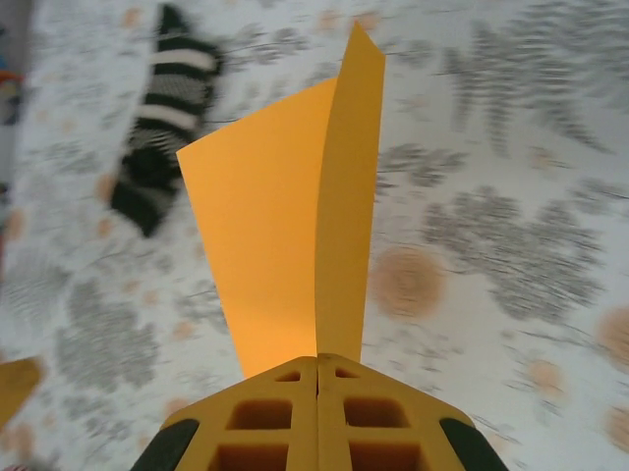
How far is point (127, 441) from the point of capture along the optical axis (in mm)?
326

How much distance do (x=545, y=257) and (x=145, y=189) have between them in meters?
0.29

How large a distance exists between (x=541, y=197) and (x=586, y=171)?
2.2 cm

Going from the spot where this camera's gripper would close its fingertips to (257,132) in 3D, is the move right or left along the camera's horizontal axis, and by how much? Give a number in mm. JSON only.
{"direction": "left", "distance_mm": 17}

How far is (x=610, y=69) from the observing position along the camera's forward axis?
178 mm

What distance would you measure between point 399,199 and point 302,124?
0.13 m

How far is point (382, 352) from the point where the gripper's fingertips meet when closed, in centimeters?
13.8

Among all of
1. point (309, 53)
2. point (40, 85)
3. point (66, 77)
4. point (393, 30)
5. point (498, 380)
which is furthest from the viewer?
point (40, 85)

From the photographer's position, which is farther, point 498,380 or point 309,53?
point 309,53

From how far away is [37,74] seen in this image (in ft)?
1.49

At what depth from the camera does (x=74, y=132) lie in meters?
0.40

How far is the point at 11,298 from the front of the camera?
444 millimetres

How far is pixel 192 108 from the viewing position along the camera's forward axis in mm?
296

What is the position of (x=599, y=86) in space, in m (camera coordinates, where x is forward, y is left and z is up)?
(0.180, -0.133, 0.070)

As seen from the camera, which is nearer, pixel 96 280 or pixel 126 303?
pixel 126 303

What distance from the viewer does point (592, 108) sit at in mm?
181

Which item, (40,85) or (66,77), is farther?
(40,85)

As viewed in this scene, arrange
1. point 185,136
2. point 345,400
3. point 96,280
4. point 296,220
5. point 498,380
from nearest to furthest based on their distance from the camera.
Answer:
point 345,400 → point 296,220 → point 498,380 → point 185,136 → point 96,280

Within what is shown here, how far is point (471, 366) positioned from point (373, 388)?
14.7 cm

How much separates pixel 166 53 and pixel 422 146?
23.0 cm

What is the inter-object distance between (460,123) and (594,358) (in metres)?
0.13

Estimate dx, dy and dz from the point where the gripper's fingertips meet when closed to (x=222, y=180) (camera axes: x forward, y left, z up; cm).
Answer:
(2.3, 2.9, 5.1)

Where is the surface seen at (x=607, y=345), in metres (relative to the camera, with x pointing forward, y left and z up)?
(0.171, -0.131, -0.050)

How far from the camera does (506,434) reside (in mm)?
188

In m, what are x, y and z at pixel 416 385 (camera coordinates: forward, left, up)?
(0.211, -0.055, -0.083)

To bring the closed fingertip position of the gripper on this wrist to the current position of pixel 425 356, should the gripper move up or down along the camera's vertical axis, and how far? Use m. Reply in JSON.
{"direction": "down", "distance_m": 0.032}

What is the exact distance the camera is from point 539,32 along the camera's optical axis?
0.19m
